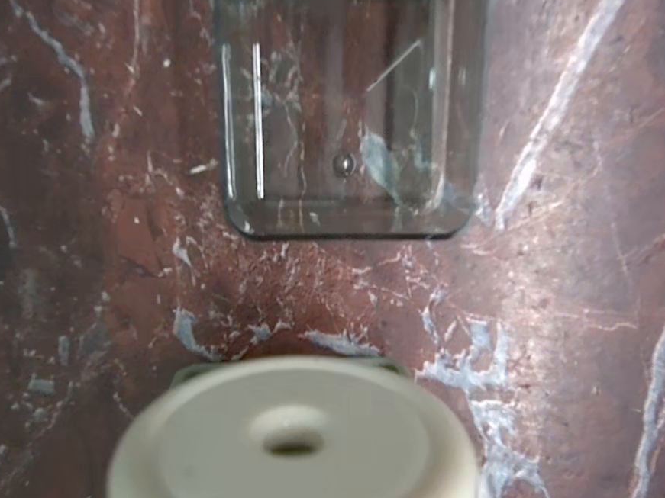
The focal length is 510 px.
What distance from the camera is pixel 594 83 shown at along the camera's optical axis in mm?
128

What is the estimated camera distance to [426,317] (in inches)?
5.28

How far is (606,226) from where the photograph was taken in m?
0.133

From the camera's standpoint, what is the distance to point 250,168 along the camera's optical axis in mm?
127

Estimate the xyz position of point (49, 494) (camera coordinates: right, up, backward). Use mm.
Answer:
(-81, -66, -137)

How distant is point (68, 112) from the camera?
12.3 cm

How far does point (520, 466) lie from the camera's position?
0.463 feet

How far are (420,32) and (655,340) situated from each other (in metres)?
0.094

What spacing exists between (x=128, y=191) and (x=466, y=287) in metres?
0.088

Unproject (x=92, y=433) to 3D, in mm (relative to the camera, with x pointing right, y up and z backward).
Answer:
(-67, -48, -135)

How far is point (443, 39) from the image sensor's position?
0.410 ft

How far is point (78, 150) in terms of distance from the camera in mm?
125

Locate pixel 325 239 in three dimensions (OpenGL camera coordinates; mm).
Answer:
(-2, 2, -130)

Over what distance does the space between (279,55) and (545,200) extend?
0.238 ft

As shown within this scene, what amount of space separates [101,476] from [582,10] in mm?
165

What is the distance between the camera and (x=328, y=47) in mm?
124

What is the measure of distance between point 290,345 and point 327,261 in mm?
23

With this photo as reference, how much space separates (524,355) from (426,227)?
4.1 cm
